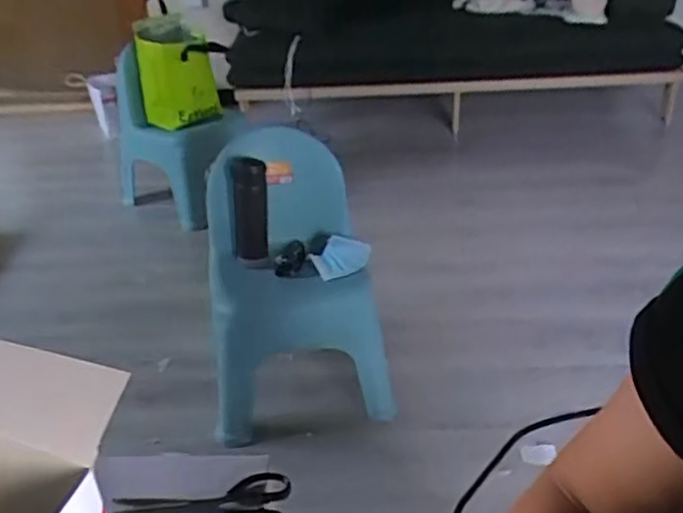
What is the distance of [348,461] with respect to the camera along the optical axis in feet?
4.772

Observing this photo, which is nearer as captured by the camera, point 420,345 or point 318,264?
point 318,264

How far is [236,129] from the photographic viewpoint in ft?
9.295

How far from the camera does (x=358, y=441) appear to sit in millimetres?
1521

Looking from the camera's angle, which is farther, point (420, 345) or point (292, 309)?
point (420, 345)

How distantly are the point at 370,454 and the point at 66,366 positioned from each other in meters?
1.047

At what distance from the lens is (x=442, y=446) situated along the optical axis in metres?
1.553

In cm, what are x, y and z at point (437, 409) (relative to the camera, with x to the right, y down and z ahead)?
(23.3, 37.0, 168.2)

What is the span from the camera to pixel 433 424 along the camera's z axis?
62.70 inches

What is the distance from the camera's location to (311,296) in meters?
1.524

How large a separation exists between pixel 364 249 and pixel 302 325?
8.86 inches

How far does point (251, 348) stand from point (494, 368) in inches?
27.52

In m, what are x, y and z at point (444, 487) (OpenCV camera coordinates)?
(0.219, 0.489, 1.472)

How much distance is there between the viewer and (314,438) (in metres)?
1.651

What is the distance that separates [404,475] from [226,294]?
539 millimetres

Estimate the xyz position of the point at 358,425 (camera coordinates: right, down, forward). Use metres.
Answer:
(0.042, 0.411, 1.691)

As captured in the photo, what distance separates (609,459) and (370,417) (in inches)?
53.26

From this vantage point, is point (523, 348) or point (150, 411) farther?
point (523, 348)

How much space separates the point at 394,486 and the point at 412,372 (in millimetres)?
357

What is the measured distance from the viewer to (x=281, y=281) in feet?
5.091

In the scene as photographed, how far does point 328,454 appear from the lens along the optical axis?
1.450 metres
